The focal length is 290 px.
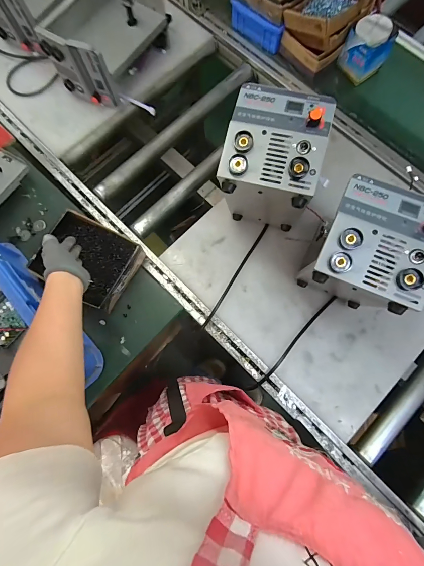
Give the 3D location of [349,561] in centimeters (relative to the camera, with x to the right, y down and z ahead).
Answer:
(9.0, 18.2, 19.3)

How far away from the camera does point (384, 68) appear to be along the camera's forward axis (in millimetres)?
887

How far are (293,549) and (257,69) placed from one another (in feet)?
3.416

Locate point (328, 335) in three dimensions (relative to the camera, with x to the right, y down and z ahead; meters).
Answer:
(0.263, 0.118, 0.666)

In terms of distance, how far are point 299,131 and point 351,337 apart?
457mm

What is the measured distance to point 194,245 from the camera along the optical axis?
72.0 cm

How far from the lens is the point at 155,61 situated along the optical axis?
847mm

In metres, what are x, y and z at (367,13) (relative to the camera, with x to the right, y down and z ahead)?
(0.392, -0.678, 0.742)

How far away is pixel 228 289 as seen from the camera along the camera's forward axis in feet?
2.290

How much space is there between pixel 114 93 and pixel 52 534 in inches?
35.13

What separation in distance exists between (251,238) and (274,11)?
23.04 inches

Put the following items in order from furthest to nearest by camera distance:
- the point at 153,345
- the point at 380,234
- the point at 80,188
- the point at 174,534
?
the point at 153,345 → the point at 80,188 → the point at 380,234 → the point at 174,534

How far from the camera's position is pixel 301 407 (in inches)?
25.18

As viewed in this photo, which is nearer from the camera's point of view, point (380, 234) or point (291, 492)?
point (291, 492)

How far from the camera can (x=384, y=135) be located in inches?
31.10

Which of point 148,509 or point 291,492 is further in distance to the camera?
point 291,492

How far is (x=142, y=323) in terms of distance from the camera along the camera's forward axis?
0.671m

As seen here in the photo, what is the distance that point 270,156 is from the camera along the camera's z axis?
460 millimetres

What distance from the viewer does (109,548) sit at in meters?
0.149

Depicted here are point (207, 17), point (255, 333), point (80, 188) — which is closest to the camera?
point (255, 333)

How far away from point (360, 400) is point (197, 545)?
23.96 inches

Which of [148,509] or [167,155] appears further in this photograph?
[167,155]

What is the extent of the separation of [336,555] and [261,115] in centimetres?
52.4
